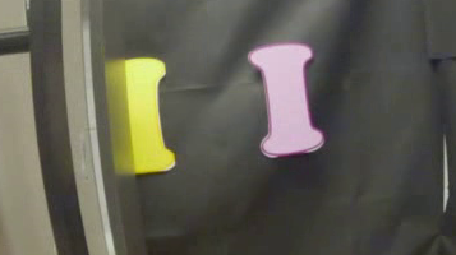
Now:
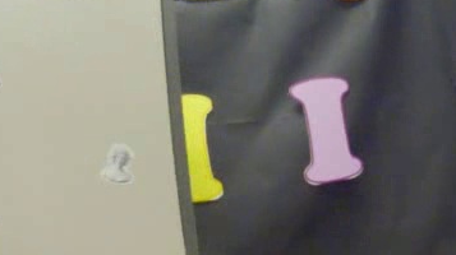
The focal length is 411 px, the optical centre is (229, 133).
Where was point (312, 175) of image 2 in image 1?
[269, 147]
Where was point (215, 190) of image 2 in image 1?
[166, 161]
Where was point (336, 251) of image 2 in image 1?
[291, 227]
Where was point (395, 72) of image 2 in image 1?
[363, 40]
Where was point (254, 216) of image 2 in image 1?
[205, 188]
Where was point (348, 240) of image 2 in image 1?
[304, 215]
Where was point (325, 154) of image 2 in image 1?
[283, 125]
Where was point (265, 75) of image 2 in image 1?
[223, 39]
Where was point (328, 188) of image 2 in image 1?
[286, 160]
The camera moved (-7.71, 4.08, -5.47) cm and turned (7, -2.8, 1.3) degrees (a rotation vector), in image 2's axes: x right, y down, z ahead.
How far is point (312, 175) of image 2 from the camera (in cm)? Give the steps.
In image 1: (269, 147)
Lens distortion: too large to triangulate
Depth ≈ 121.7 cm
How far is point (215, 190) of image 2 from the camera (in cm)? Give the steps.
In image 1: (166, 161)
Lens distortion: too large to triangulate
Depth ≈ 119.5 cm
